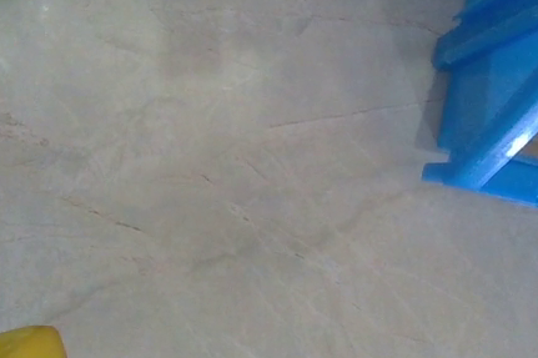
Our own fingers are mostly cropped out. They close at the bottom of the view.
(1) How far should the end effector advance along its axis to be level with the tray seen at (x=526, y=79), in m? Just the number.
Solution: 0.091
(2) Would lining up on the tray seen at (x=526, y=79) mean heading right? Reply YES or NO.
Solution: YES
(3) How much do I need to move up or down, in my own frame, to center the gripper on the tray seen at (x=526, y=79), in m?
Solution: 0.028 up
